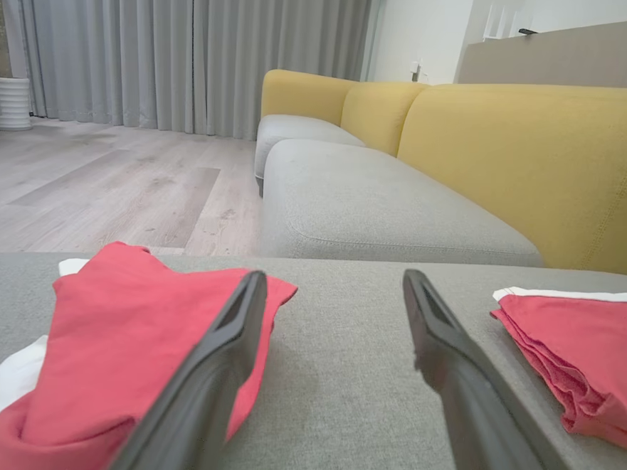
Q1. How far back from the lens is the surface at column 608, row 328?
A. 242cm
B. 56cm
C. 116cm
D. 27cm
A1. D

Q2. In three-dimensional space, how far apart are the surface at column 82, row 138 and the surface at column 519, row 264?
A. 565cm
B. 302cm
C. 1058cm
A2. B

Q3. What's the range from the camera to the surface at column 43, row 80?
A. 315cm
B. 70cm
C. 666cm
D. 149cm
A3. A

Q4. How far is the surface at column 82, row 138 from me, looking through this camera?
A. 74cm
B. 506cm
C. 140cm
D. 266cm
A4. D

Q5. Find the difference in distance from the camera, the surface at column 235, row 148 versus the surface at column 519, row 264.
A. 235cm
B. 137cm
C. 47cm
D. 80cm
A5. A

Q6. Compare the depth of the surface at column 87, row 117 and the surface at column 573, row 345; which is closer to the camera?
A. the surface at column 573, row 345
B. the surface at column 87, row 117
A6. A

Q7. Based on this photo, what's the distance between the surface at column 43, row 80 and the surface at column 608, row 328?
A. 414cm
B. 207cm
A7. A

